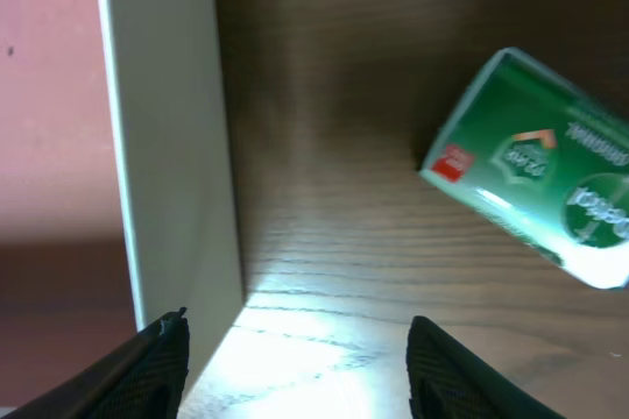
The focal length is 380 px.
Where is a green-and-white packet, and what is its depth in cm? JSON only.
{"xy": [548, 170], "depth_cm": 13.6}
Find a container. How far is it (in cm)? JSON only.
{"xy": [170, 162], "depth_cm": 11.9}
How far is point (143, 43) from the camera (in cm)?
10.6
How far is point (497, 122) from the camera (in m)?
0.137
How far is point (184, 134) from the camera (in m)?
0.130
